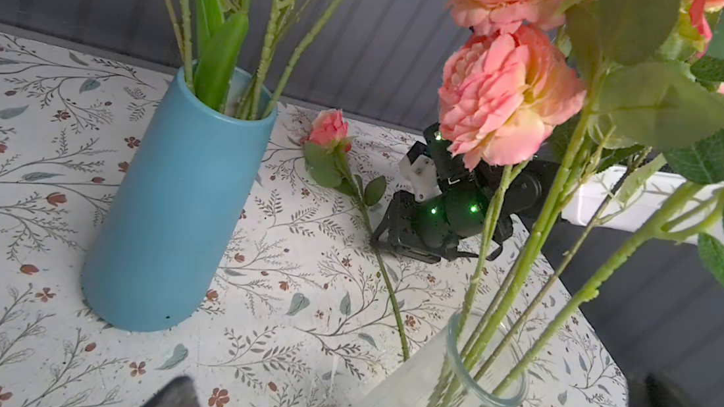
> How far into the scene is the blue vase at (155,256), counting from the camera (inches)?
approximately 13.0in
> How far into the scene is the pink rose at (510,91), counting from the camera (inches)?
approximately 8.3in
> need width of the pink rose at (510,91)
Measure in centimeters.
approximately 6.8cm
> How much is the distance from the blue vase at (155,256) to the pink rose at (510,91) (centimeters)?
approximately 28.6cm
